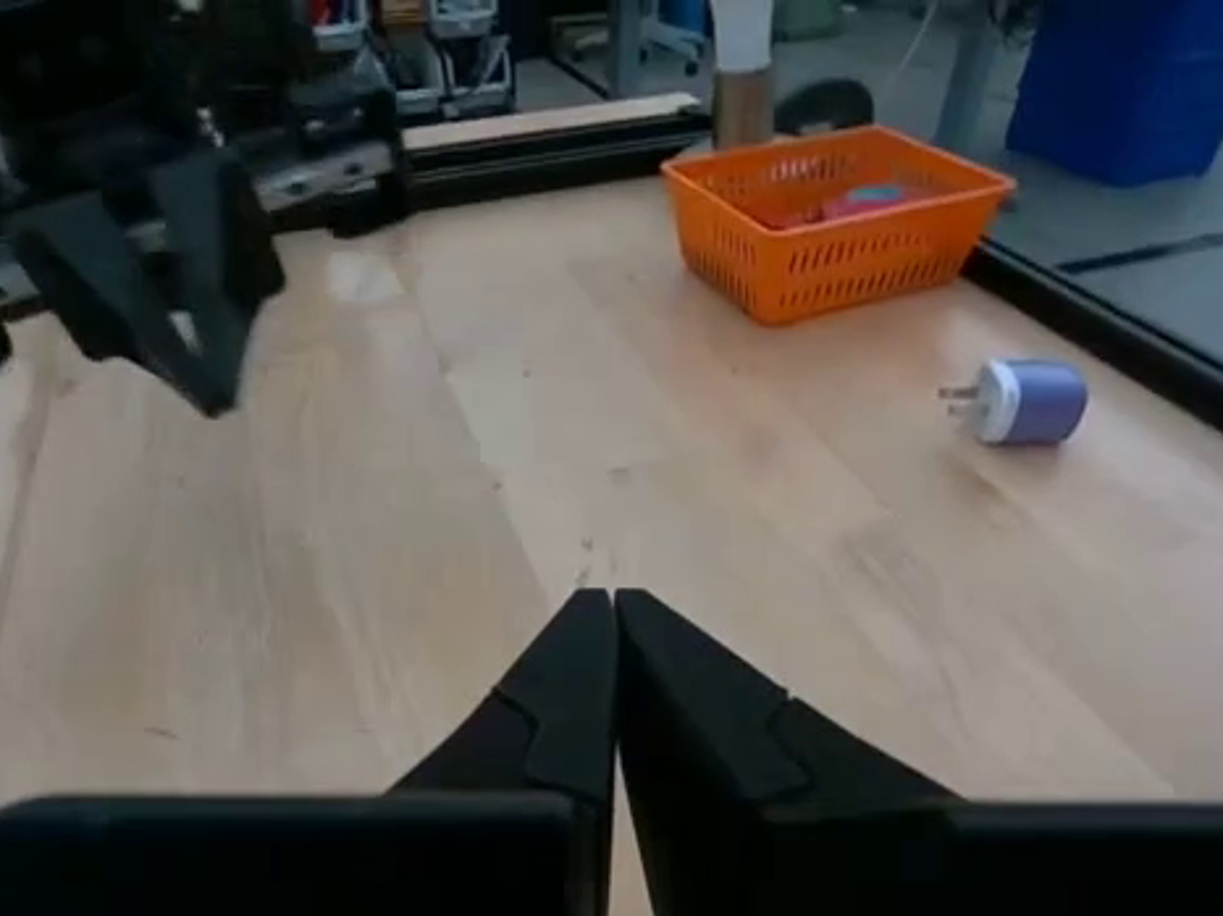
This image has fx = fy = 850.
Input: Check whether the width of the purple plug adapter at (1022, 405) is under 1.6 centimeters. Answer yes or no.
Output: No
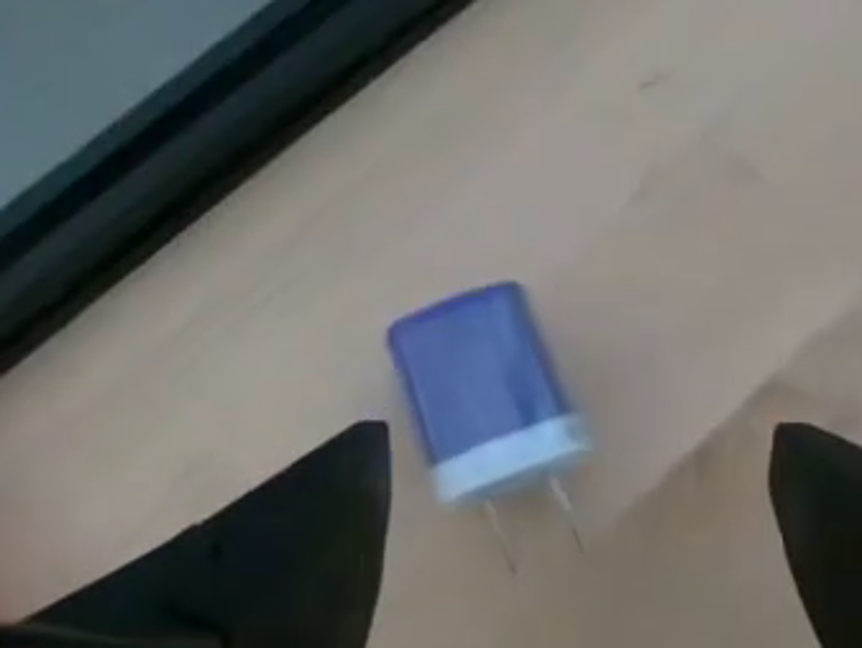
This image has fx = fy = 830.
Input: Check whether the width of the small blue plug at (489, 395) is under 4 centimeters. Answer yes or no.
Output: Yes
